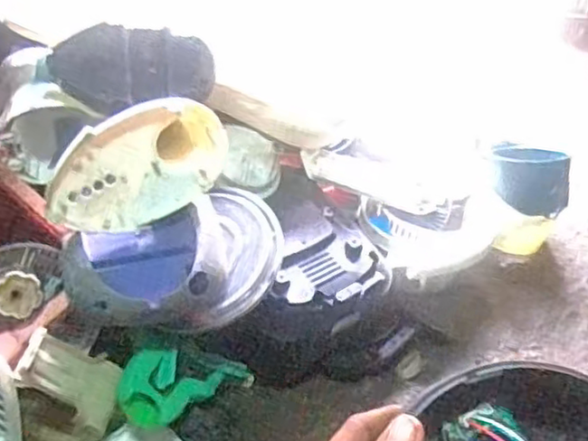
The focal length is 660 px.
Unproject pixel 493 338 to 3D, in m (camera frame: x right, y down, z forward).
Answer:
(0.355, 0.210, 1.174)

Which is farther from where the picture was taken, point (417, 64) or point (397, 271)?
point (417, 64)

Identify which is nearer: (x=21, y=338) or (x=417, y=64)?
(x=21, y=338)

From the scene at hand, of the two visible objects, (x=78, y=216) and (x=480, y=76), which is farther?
(x=480, y=76)

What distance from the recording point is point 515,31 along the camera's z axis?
1.990 metres

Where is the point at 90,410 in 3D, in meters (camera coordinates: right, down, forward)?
(-0.276, 0.257, 0.882)

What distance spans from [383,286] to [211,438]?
0.347 metres

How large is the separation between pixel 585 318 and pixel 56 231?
92.1cm

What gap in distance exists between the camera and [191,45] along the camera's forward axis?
0.962 m

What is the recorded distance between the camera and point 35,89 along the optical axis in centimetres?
90.3

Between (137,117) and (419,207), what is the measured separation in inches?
22.10

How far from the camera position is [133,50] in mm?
939

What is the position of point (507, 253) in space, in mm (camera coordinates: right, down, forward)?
(414, 64, 1280)

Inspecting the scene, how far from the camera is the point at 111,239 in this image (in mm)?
866

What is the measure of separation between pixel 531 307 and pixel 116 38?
855 millimetres

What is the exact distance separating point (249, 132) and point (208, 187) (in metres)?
0.163

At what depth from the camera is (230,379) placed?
0.985 m

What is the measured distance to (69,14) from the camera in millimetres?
1383

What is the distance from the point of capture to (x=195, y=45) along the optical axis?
96.5 cm

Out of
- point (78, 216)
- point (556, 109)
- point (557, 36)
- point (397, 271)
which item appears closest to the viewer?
point (78, 216)

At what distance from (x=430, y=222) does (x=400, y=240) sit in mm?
63

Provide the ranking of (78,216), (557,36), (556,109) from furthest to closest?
(557,36) > (556,109) > (78,216)

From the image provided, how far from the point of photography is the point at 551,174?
1.205 meters
